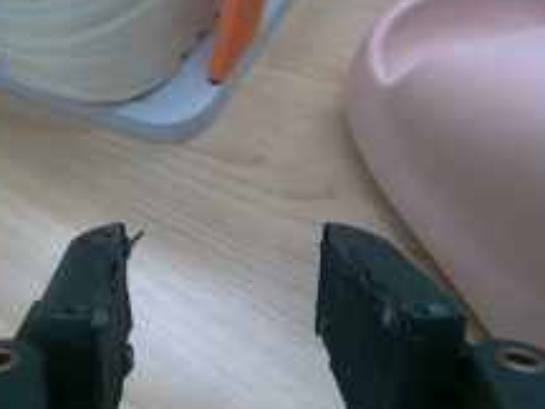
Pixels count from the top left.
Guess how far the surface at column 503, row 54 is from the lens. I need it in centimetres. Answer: 17.5
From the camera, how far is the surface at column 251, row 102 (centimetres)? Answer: 25.5
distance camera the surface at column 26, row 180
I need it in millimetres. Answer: 232
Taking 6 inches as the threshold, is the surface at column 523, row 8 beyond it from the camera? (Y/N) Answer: Y
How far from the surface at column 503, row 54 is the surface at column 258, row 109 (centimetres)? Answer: 10.6
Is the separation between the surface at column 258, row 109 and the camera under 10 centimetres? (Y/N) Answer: N
